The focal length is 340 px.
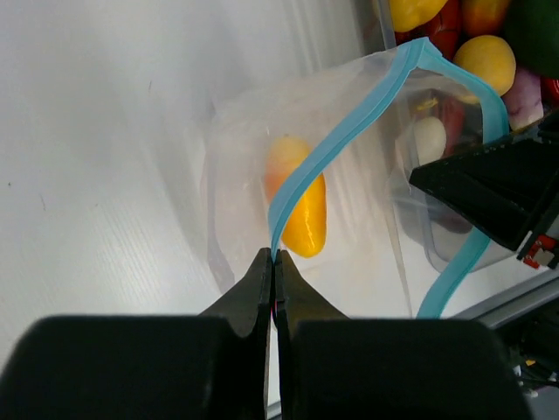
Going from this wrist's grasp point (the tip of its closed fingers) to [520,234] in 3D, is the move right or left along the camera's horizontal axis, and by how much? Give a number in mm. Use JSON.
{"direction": "right", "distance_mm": 130}

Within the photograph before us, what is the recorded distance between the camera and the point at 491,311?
499 mm

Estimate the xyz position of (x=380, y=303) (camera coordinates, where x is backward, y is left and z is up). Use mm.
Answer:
(-445, -130, -118)

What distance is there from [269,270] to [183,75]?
29.5 centimetres

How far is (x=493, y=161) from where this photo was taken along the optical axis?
19.3cm

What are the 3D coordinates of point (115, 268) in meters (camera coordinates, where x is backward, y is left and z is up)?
(-0.354, 0.172, -0.057)

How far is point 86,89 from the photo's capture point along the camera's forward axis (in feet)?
1.061

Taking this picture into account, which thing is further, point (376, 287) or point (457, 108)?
point (376, 287)

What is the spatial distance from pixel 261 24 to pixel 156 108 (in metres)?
0.141

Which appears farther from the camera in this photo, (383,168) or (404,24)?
(383,168)

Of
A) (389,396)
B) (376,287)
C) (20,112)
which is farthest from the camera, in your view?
(376,287)

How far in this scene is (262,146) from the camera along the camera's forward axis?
371mm

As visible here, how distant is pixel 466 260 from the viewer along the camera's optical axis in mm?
202

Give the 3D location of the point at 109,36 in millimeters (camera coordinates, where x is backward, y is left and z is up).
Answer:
(-322, 164, 169)

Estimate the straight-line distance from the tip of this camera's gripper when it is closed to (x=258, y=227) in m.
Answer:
0.238

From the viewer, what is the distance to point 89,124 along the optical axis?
1.078 feet

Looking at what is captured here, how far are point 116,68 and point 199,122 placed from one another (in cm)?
9.1

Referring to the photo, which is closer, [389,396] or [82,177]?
[389,396]

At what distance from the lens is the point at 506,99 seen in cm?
36.7

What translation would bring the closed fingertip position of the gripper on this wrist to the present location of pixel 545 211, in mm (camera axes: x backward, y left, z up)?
(-19, -134, 20)

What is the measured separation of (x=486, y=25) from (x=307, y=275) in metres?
0.331

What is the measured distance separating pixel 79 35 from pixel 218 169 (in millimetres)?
178

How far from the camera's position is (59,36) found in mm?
312

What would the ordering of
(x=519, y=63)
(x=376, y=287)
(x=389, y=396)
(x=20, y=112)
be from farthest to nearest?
(x=376, y=287) > (x=519, y=63) > (x=20, y=112) > (x=389, y=396)

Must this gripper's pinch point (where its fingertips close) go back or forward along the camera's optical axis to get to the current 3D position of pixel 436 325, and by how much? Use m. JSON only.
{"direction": "back", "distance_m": 0.116}

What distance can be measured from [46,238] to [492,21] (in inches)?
19.69

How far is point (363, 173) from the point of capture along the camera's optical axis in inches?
16.20
